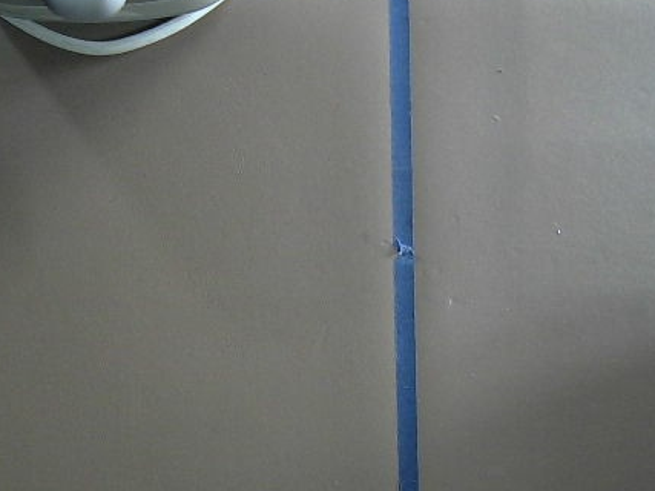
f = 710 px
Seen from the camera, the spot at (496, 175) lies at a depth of 35 centimeters.
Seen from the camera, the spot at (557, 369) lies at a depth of 36 centimeters.
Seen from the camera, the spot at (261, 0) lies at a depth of 35 centimeters.
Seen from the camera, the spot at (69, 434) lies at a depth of 35 centimeters.
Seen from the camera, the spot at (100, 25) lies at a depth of 35 centimeters.
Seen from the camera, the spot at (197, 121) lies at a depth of 35 centimeters.
